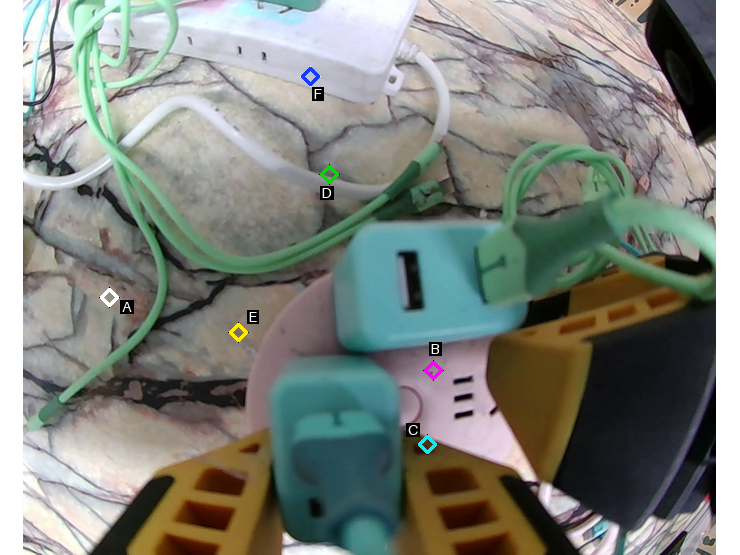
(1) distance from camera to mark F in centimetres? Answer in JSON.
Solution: {"estimate_cm": 14.7}
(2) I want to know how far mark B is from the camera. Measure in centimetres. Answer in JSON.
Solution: {"estimate_cm": 11.3}
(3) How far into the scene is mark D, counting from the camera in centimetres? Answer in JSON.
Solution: {"estimate_cm": 15.2}
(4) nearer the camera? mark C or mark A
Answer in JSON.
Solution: {"estimate": "mark C"}
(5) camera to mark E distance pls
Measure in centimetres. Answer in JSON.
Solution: {"estimate_cm": 13.6}
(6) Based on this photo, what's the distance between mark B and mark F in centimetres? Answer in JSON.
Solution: {"estimate_cm": 13.3}
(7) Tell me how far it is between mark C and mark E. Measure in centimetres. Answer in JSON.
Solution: {"estimate_cm": 8.6}
